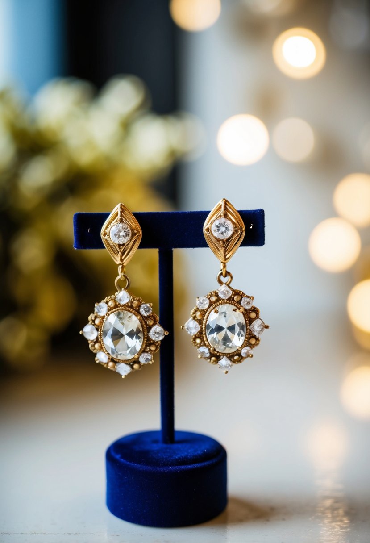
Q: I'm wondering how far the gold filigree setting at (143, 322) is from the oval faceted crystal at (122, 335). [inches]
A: 0.3 inches
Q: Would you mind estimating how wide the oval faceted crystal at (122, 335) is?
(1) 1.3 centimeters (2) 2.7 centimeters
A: (1) 1.3 centimeters
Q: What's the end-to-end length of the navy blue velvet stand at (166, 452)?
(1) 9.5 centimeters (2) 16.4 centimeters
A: (1) 9.5 centimeters
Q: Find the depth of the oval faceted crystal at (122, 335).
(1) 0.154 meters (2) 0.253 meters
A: (2) 0.253 meters
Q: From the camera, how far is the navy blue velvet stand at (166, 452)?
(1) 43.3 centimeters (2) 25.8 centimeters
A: (2) 25.8 centimeters
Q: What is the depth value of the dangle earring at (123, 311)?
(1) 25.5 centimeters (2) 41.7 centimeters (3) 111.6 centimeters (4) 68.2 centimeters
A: (1) 25.5 centimeters
